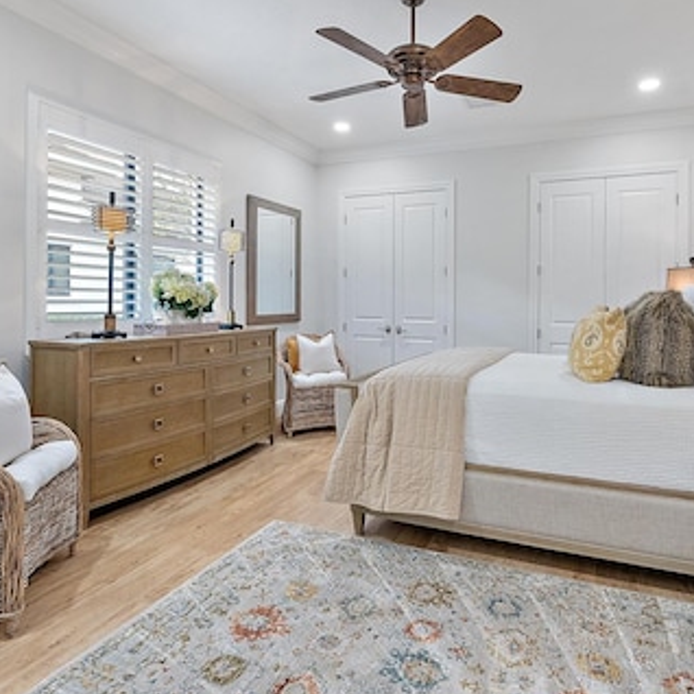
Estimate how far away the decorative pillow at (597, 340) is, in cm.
247.5
